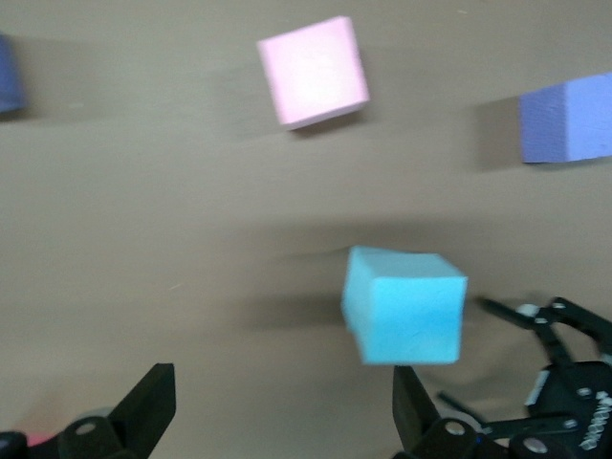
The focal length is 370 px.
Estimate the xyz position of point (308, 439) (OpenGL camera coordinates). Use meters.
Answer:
(-0.001, -0.215, -0.385)

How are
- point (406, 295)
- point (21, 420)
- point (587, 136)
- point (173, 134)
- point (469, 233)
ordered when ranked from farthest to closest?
1. point (21, 420)
2. point (469, 233)
3. point (173, 134)
4. point (587, 136)
5. point (406, 295)

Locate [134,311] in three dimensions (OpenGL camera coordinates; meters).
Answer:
(-0.168, -0.075, -0.355)

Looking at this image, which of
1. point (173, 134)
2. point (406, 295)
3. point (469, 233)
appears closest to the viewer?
point (406, 295)

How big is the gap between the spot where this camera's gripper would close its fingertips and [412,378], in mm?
57

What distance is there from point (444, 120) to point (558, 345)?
0.657ft

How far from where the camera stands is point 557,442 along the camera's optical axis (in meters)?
0.096

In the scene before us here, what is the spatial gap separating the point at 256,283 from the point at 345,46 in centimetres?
21.5

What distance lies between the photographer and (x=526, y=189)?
0.337 meters

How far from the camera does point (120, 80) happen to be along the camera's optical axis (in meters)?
0.314

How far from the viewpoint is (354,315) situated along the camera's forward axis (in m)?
0.305

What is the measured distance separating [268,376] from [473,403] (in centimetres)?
21.3

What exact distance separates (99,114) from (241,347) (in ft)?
0.815

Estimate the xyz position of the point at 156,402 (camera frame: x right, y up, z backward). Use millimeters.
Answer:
(-55, -60, -131)

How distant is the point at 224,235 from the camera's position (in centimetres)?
34.2

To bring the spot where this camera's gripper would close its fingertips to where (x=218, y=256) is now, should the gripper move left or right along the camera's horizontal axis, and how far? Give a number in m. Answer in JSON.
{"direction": "left", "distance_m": 0.074}

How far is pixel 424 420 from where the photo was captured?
0.372 feet

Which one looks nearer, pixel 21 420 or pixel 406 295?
pixel 406 295

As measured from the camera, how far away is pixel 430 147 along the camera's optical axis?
0.329m

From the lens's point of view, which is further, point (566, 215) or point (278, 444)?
point (278, 444)

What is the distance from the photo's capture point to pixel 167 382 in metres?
0.143

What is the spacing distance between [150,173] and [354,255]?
0.196m

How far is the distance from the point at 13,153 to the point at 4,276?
117mm

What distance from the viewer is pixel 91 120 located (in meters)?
0.320

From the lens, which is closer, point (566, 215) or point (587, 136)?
point (587, 136)

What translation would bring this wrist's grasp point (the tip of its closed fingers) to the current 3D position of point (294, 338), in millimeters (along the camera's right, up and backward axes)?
(-4, -40, -198)

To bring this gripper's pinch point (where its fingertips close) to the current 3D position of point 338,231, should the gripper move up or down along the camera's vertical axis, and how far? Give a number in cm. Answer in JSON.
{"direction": "up", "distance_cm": 6.4}
